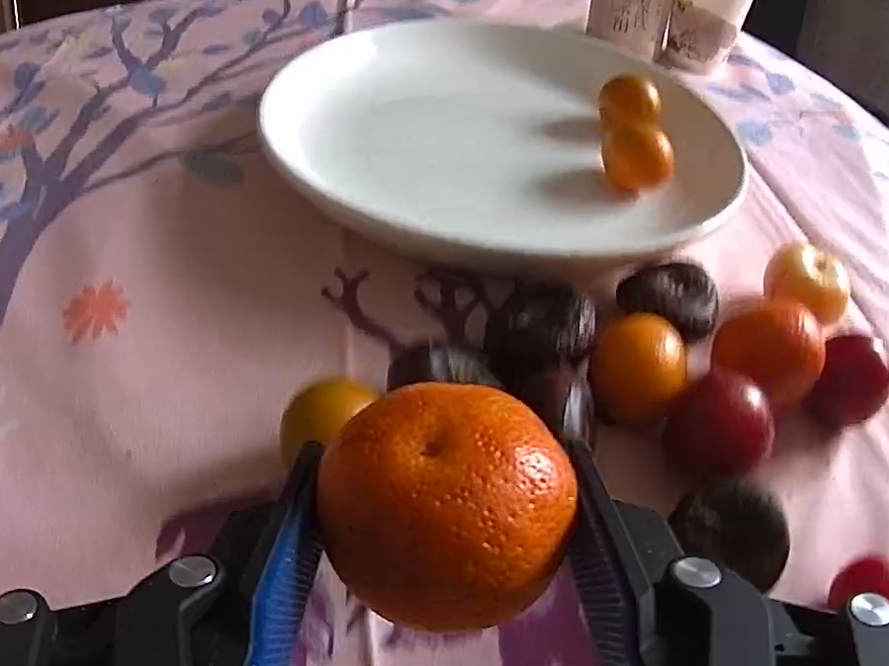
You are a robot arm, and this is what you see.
> If image x increased to the left instead, would the x of the dark brown fruit near (733, 524) minus the x of the larger orange near (447, 493) be negative or positive? Format: JSON
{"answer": "negative"}
> If I want to set a napkin beside the round orange near (771, 341) on the side away from the larger orange near (447, 493), which side of the round orange near (771, 341) is that in the image, right or left? Format: JSON
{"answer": "right"}
> A robot must accept the correct claim about distance to the camera. Which does it accept: the larger orange near (447, 493) is nearer or the round orange near (771, 341) is nearer? Format: JSON
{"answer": "the larger orange is nearer"}
> Which side should I shove the dark brown fruit near (733, 524) from, left or right, so it slides out of the frame across the closer side edge? Format: JSON
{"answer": "left"}
> Starting a slow downward pan at the top of the picture, which would a viewer see before the other: the larger orange near (447, 493) or the round orange near (771, 341)? Format: JSON
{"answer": "the round orange"}
> Suppose a lens blur is added that grows stronger with distance from the camera. Which of the round orange near (771, 341) or the larger orange near (447, 493) would be less blurred? Format: JSON
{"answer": "the larger orange"}
